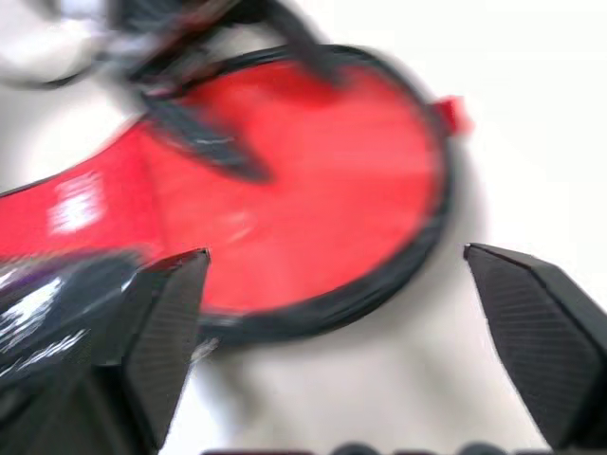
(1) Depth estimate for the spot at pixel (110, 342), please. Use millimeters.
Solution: approx. 61 millimeters
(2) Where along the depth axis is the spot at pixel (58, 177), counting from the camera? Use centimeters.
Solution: approx. 20.6 centimeters
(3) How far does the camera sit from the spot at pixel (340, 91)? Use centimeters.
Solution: approx. 20.9 centimeters
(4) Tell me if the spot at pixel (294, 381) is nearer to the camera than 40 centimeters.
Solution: yes
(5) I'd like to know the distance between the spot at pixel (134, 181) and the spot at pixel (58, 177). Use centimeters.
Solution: approx. 4.6 centimeters
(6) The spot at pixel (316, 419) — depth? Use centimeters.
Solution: approx. 17.0 centimeters
